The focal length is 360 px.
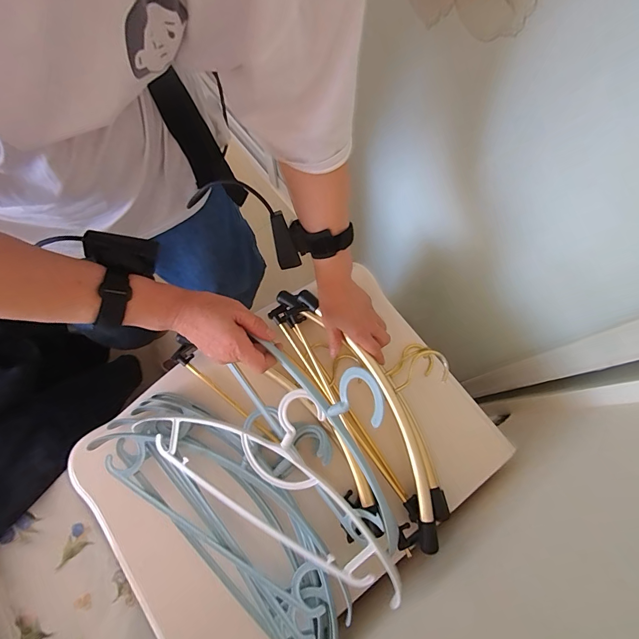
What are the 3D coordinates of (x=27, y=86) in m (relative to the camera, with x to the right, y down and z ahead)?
(-0.174, -0.139, 0.214)

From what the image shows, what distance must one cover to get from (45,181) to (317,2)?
0.29 m

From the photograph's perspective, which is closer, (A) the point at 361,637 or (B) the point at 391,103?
(A) the point at 361,637

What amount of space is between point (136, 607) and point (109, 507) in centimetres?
17.9

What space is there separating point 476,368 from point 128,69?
0.74 m

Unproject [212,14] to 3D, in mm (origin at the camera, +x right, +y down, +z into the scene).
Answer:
(-72, -206, 243)

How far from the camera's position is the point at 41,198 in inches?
14.04

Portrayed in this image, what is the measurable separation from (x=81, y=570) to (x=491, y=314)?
82.8 centimetres

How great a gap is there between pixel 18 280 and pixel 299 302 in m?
0.35

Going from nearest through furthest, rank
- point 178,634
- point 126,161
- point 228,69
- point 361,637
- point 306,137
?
point 228,69
point 306,137
point 126,161
point 361,637
point 178,634

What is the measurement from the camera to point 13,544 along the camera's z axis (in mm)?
582

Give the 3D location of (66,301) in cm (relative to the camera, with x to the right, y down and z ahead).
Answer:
(-22.5, -1.6, 32.0)

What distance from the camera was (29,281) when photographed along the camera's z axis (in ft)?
0.99

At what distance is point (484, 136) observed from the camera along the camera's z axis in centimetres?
55.6

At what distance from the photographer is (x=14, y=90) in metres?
0.21

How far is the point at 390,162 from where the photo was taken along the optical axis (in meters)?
0.68

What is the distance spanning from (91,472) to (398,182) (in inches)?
28.15

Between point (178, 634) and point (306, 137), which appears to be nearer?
point (306, 137)

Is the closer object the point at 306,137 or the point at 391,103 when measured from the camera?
the point at 306,137

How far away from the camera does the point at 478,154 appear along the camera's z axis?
579 mm

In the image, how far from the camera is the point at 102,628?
542 mm

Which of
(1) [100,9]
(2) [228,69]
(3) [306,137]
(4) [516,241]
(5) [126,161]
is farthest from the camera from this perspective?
(4) [516,241]

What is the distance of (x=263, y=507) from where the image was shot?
1.660 feet
